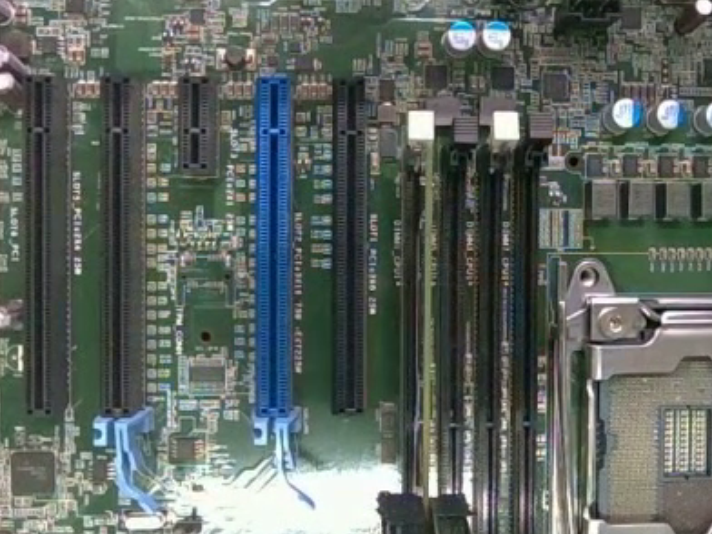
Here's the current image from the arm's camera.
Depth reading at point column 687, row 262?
20.0 cm
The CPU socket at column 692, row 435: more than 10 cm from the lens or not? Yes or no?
yes
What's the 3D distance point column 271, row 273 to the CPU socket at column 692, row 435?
12.7 cm
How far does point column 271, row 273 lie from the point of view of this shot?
19.7 cm
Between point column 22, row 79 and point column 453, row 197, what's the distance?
12.1 cm
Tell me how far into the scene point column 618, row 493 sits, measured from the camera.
19.9 cm
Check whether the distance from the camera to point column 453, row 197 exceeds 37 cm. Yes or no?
no
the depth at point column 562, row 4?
19.7 cm
